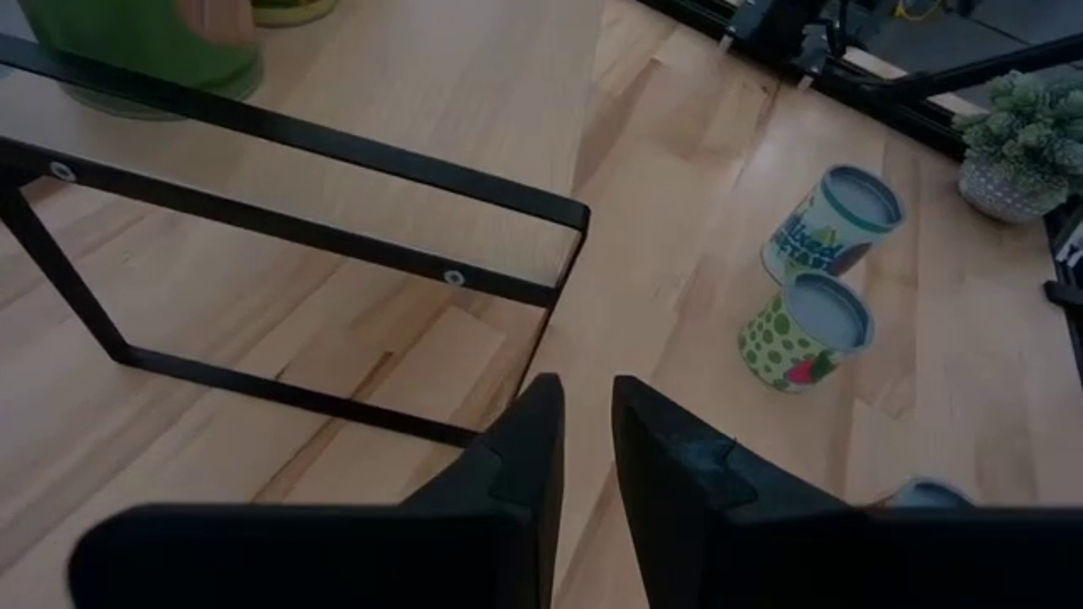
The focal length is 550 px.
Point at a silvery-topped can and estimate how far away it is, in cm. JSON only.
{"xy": [848, 213], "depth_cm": 38.0}
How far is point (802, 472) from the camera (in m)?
0.35
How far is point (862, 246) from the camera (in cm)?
39.4
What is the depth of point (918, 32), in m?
3.30
